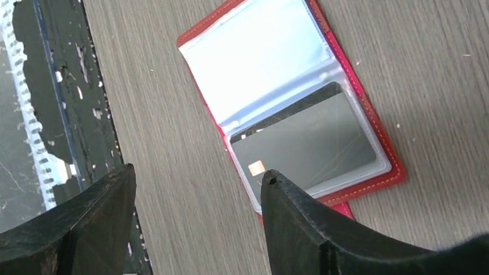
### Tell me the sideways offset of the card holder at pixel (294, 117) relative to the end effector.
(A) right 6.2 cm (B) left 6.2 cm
A

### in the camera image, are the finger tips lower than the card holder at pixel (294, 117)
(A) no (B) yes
B

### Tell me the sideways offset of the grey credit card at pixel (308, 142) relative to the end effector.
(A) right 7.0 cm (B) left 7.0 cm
A

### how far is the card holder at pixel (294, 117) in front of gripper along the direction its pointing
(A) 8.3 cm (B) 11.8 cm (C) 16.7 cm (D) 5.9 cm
A

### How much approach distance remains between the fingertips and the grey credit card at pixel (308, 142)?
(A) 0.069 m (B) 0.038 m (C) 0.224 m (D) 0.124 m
A

